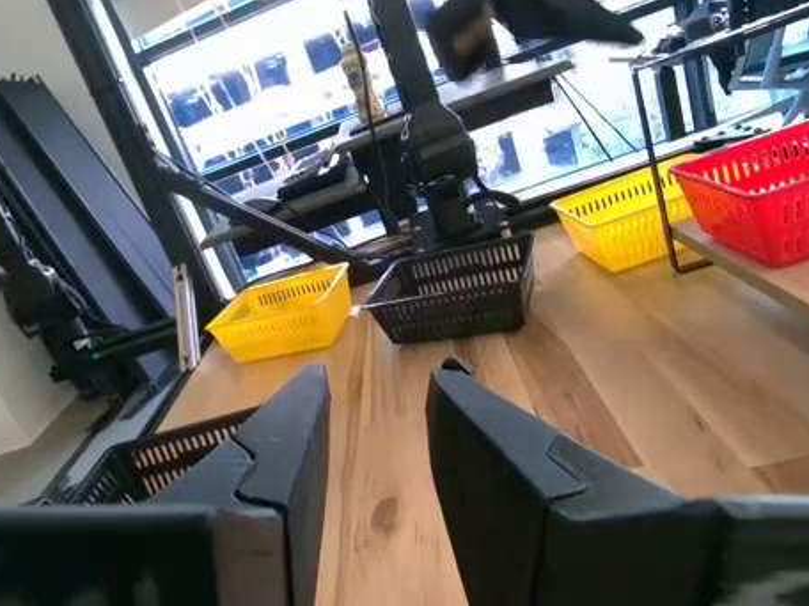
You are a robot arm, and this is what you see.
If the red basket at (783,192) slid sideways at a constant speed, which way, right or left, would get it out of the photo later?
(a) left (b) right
a
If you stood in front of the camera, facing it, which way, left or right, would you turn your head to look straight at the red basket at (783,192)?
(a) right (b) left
b
